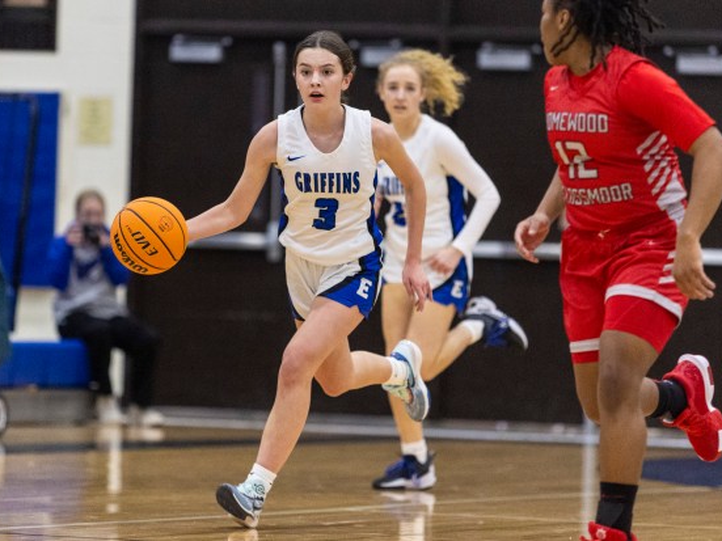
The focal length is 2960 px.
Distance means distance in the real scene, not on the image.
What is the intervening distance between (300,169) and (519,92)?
9.57m

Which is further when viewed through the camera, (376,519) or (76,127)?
(76,127)

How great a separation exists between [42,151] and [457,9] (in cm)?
279

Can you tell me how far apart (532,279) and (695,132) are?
11373 mm

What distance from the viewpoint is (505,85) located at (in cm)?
1849

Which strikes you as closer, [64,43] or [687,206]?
[687,206]

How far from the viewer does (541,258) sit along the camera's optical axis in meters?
18.3

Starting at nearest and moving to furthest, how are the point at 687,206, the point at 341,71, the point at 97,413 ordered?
1. the point at 687,206
2. the point at 341,71
3. the point at 97,413

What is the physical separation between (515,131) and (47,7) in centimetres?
314

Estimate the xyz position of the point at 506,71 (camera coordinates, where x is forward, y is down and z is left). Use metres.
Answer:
(18.49, -1.24, -0.91)

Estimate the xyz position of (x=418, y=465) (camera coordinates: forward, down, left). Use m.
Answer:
(11.33, 0.75, -0.22)

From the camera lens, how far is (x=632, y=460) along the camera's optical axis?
23.5 feet

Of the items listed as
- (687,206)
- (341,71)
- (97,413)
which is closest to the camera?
(687,206)

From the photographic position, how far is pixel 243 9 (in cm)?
1888

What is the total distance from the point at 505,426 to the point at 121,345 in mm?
2610

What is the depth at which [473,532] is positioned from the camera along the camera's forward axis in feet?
28.9

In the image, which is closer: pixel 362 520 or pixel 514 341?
pixel 362 520

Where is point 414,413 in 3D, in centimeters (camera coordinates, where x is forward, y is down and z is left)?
(1040, 50, -19)

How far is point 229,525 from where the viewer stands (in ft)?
28.9

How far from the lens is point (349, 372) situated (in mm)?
9374

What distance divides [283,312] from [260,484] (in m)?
10.2

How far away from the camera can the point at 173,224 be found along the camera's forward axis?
8743 millimetres

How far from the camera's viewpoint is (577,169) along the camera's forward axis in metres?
7.78
